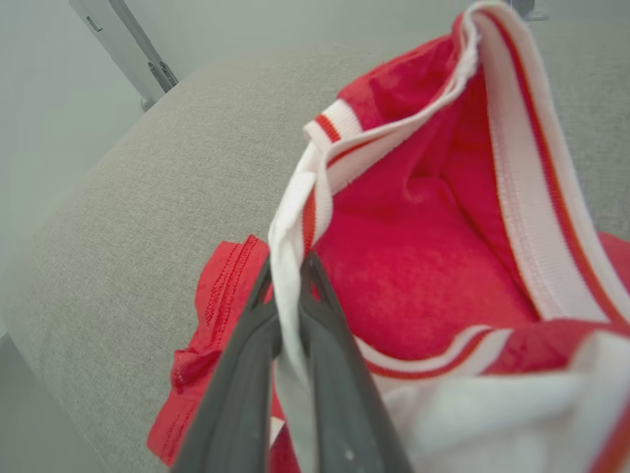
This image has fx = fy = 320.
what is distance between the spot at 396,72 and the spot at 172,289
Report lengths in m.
0.212

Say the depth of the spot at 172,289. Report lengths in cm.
24.1

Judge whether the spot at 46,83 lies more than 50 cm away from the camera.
yes

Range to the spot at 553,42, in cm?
27.6

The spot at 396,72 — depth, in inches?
4.4

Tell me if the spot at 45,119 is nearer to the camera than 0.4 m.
no

